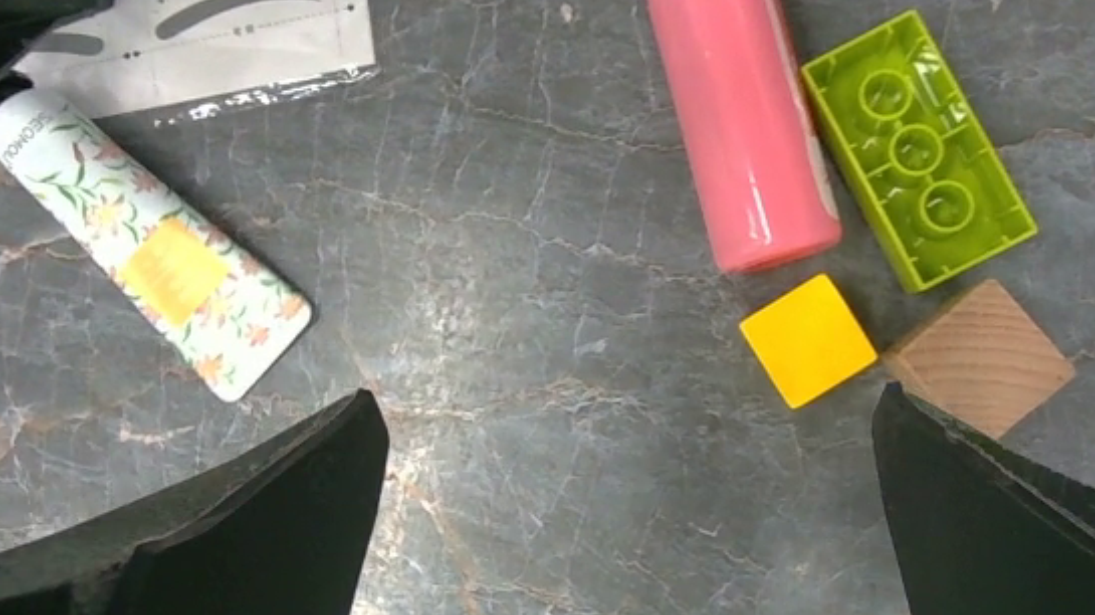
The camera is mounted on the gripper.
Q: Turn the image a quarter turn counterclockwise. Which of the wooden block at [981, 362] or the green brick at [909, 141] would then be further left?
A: the green brick
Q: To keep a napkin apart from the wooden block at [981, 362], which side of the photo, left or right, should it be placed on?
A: left
